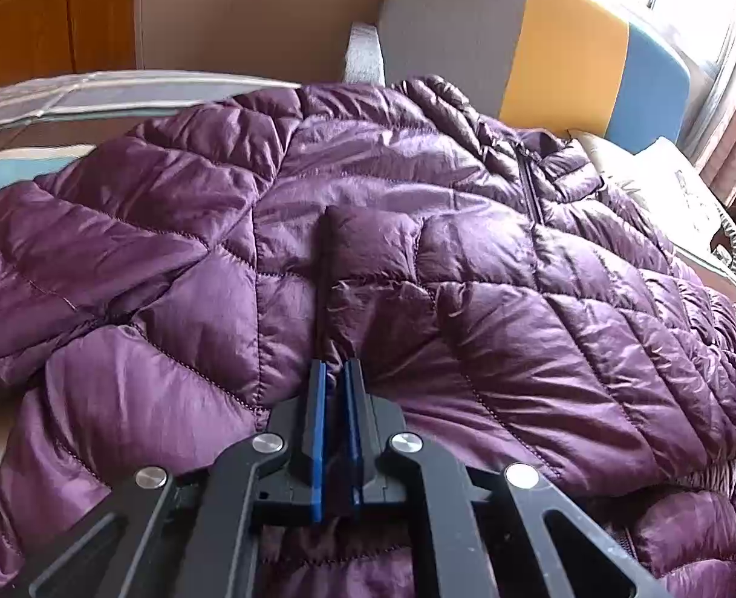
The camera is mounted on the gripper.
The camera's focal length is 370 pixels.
- the purple quilted jacket at (x=451, y=252) camera depth: 15.3 cm
- nearer the camera, pixel (x=20, y=280) or pixel (x=560, y=86): Pixel (x=20, y=280)
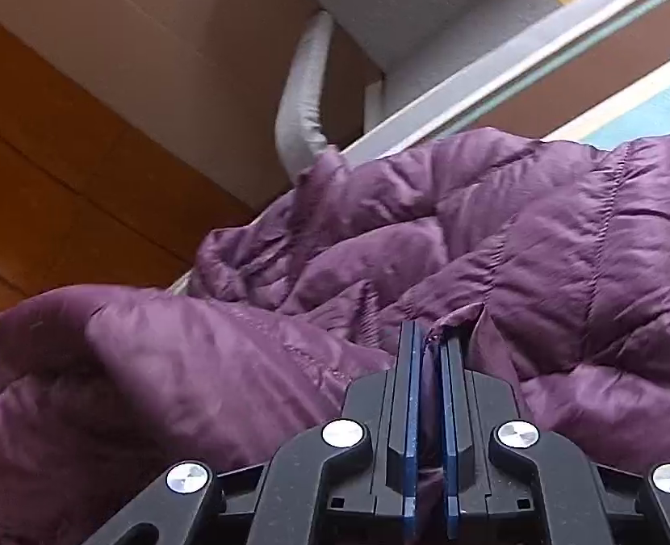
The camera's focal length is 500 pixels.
- pixel (x=624, y=528) camera depth: 6.4 cm
- nearer the camera, pixel (x=160, y=223) or pixel (x=43, y=179): Pixel (x=43, y=179)
